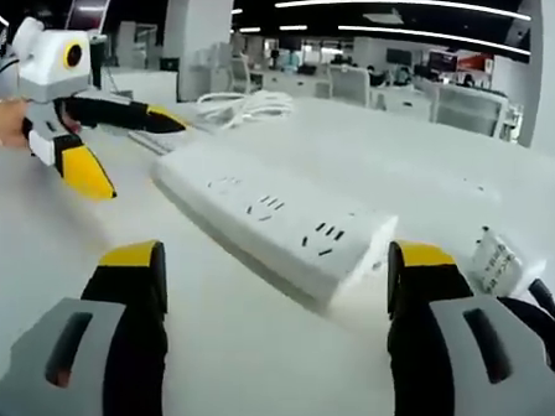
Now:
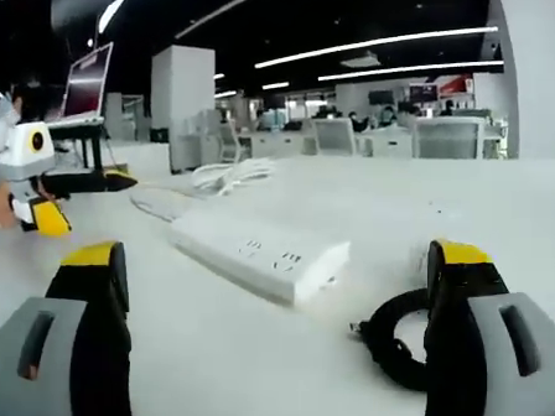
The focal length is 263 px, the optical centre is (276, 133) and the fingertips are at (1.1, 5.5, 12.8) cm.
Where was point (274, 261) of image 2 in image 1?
[303, 235]
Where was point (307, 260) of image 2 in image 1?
[356, 242]
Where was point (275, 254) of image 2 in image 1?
[305, 223]
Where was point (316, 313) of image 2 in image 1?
[350, 309]
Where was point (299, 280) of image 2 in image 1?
[348, 274]
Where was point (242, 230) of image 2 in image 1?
[253, 180]
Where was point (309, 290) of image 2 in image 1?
[351, 281]
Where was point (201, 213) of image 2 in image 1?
[203, 149]
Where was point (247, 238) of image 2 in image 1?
[261, 192]
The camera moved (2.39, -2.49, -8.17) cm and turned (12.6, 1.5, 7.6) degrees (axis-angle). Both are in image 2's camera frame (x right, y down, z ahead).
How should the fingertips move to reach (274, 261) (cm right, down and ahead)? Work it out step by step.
Match in image 1: (303, 235)
Lens distortion: noticeable, but triangulation still works here
Corrected for the turn = (303, 235) rotated by (-12.6, -1.5, -7.6) degrees = (318, 304)
Parallax in x = 318 - 274 = 44 px
Pixels from centre = 318 - 276 = 42 px
Depth = (focal length * move right - pixels from centre * move ahead) / parallax = (263 * 2.39 - 42 * (-8.17)) / 44 = (628.57 - (-343.14)) / 44 = 971.71 / 44 = 22.1 cm
Right of the camera ≈ -0.2 cm
Down from the camera ≈ 11.8 cm
From the fingertips = (right, down, depth) - fingertips = (-0.2, 11.8, 22.1) - (1.1, 5.5, 12.8) = (-1.3, 6.3, 9.3) cm
Between the fingers? no
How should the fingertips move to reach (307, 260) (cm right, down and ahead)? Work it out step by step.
Match in image 1: (356, 242)
Lens distortion: noticeable, but triangulation still works here
Corrected for the turn = (356, 242) rotated by (-12.6, -1.5, -7.6) degrees = (377, 303)
Parallax in x = 377 - 307 = 70 px
Pixels from centre = 377 - 276 = 101 px
Depth = (focal length * move right - pixels from centre * move ahead) / parallax = (263 * 2.39 - 101 * (-8.17)) / 70 = (628.57 - (-825.17)) / 70 = 1453.74 / 70 = 20.8 cm
Right of the camera ≈ 2.7 cm
Down from the camera ≈ 11.1 cm
From the fingertips = (right, down, depth) - fingertips = (2.7, 11.1, 20.8) - (1.1, 5.5, 12.8) = (1.6, 5.6, 8.0) cm
Between the fingers? no
